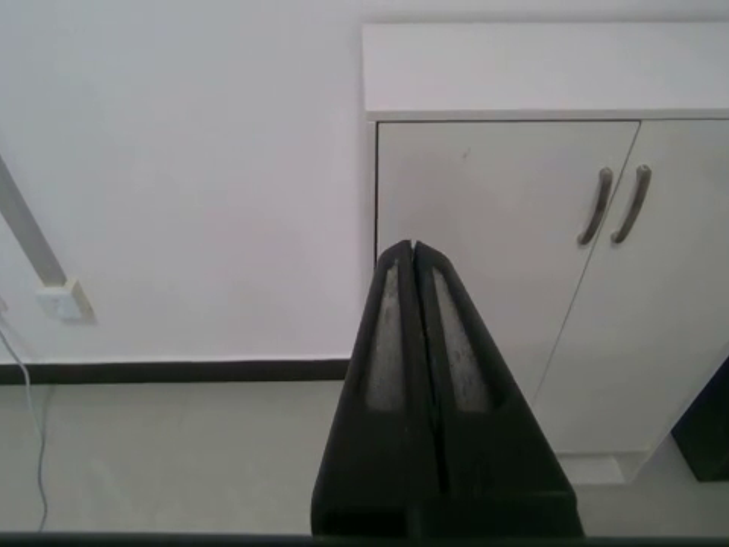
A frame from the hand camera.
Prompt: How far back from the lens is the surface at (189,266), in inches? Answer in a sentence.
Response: Measured from the camera, the surface at (189,266) is 36.5 inches away.

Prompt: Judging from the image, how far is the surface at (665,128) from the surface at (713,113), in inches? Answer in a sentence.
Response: The straight-line distance between the surface at (665,128) and the surface at (713,113) is 1.6 inches.

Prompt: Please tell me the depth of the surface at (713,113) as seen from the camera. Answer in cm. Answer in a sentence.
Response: The distance from the camera to the surface at (713,113) is 45.4 centimetres.

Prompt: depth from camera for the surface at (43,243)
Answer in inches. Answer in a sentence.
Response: From where the picture was taken, the surface at (43,243) is about 34.5 inches away.

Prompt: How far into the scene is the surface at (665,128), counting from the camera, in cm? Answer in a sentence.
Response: The surface at (665,128) has a depth from the camera of 46.4 centimetres.

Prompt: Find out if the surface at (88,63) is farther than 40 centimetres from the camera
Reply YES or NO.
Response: YES

